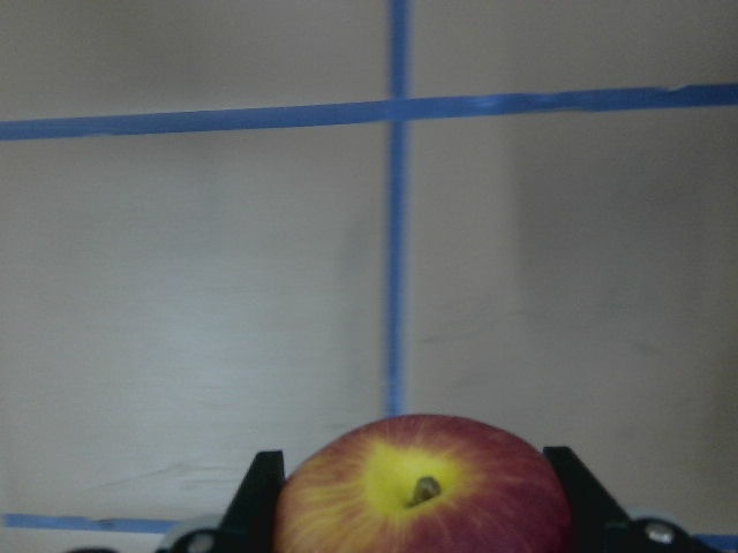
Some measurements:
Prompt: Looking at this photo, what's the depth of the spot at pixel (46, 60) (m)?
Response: 0.275 m.

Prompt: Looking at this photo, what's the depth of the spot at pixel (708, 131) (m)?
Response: 0.258 m.

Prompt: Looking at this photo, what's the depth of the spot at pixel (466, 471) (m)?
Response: 0.131 m.

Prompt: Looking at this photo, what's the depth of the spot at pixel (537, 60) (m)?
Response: 0.257 m.

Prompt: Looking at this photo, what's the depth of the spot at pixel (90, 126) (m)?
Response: 0.281 m.

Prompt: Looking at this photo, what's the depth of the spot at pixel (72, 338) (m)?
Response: 0.307 m.

